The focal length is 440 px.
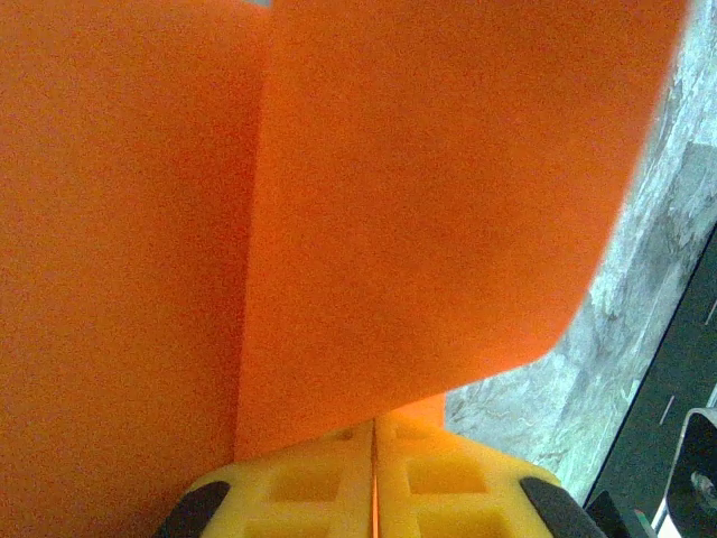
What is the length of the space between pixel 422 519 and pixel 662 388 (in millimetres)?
345

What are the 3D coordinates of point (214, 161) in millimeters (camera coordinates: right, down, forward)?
(-19, -14, 55)

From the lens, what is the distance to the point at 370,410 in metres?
0.069

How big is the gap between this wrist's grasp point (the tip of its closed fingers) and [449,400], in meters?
0.032

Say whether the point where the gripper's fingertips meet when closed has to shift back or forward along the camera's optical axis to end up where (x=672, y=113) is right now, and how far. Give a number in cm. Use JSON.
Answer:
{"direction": "forward", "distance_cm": 8.0}

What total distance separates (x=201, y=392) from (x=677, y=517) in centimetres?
13.8

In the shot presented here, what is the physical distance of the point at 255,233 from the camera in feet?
0.201

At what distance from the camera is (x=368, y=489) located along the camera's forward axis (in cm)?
6.3

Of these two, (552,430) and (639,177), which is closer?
(639,177)

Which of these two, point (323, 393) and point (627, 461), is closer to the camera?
point (323, 393)

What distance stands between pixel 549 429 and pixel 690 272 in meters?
0.224

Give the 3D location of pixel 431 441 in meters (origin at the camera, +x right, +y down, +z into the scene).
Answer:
(0.011, 0.029, 0.073)

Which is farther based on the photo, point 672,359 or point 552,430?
point 672,359

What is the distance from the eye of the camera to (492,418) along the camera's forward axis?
0.143m

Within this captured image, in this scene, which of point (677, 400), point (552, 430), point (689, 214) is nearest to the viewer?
point (552, 430)

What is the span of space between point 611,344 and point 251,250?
0.724 ft

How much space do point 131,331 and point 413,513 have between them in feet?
0.138

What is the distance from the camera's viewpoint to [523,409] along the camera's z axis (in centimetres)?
16.2

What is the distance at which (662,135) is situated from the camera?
0.173 m

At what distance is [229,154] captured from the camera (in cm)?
5.6

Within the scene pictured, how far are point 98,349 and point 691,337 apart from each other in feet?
1.268

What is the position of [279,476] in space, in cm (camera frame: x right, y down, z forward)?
(-1.2, 3.0, 6.4)

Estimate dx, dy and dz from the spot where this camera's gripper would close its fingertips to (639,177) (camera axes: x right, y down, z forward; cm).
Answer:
(10.6, -7.1, 7.7)

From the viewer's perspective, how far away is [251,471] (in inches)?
2.55

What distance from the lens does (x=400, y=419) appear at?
3.24 inches

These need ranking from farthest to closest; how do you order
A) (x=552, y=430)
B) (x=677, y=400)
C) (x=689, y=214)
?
(x=677, y=400)
(x=689, y=214)
(x=552, y=430)

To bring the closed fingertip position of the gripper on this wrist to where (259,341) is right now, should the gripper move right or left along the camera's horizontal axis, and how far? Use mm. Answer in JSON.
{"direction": "left", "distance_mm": 17}
